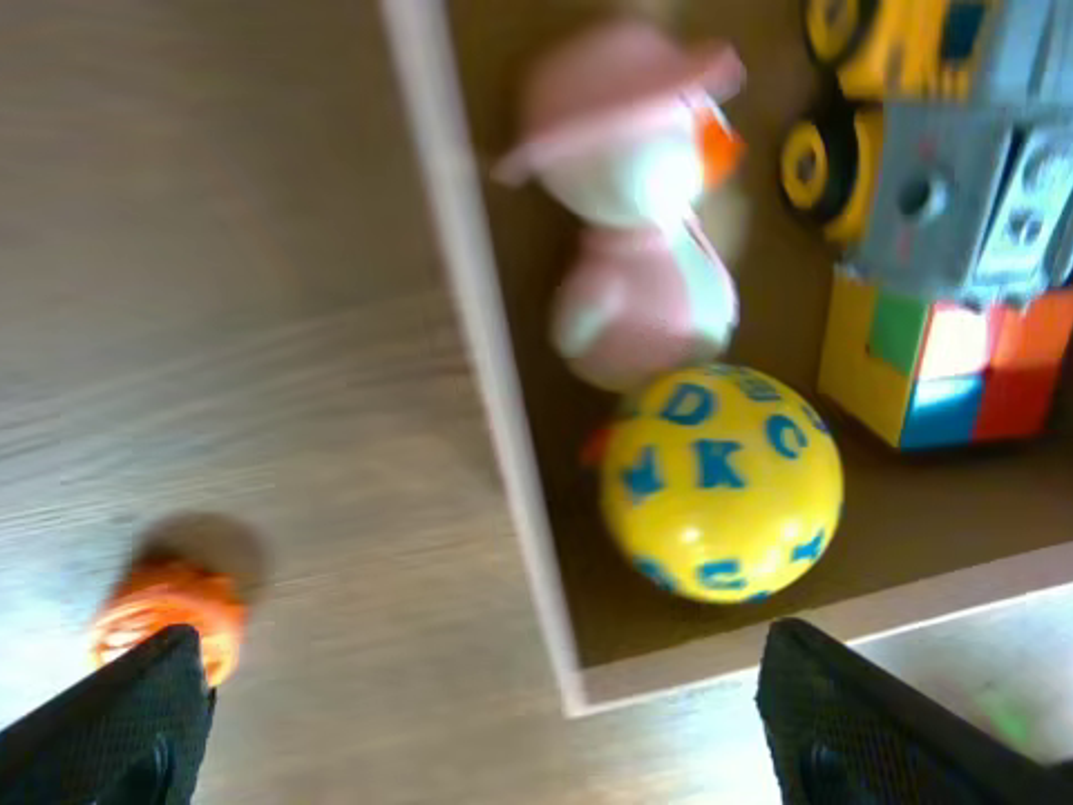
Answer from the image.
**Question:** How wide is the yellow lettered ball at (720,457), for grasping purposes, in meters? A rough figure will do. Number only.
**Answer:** 0.06

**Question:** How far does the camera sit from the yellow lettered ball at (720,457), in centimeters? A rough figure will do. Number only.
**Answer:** 18

